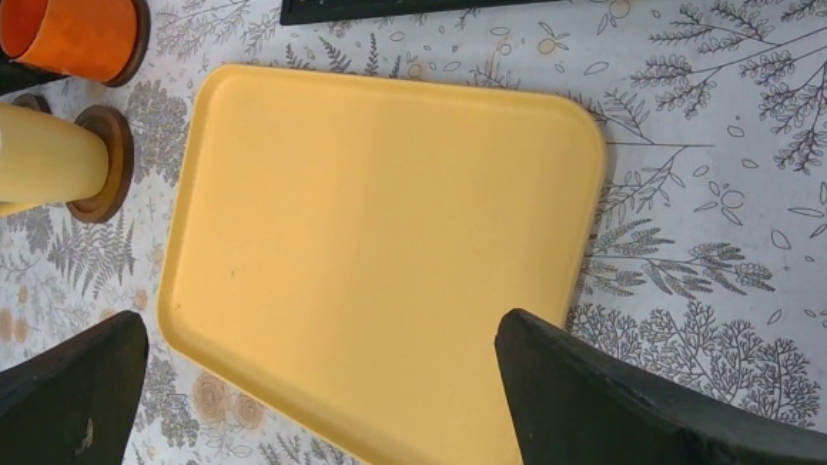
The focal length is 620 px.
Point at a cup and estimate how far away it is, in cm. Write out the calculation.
Location: (32, 157)
Opposite edges: (32, 110), (32, 207)
Apparent span = 207 - 110 = 97 px
Physical span ≈ 8.1 cm
Depth = focal length * physical span / apparent span = 620 * 8.1 / 97 = 51.8 cm
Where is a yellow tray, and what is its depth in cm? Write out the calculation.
Location: (388, 197)
Opposite edges: (325, 436), (413, 82)
Apparent span = sqrt((413 - 325)^2 + (436 - 82)^2) = 365 px
Physical span ≈ 22.3 cm
Depth = focal length * physical span / apparent span = 620 * 22.3 / 365 = 37.9 cm
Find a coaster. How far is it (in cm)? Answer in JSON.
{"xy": [99, 119], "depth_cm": 56.7}
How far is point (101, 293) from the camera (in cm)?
56.9
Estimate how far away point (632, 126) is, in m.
0.29
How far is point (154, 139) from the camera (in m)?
0.53
